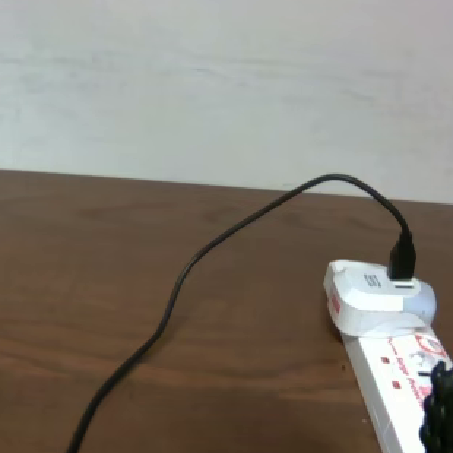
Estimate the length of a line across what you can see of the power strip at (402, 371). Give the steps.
Actual size: about 6.2 cm
Opposite edges: (359, 388), (446, 355)
Size in pixels = sqrt((446 - 359)^2 + (388 - 355)^2) = 93 px
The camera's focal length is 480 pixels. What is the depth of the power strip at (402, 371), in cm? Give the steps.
Distance from the camera = focal length * actual size / size in pixels = 480 * 6.2 / 93 = 32.0 cm
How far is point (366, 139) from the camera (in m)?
0.578
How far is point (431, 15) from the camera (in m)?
0.508
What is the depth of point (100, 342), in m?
0.355
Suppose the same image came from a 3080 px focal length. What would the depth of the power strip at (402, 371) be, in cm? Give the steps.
Distance from the camera = focal length * actual size / size in pixels = 3080 * 6.2 / 93 = 205.3 cm
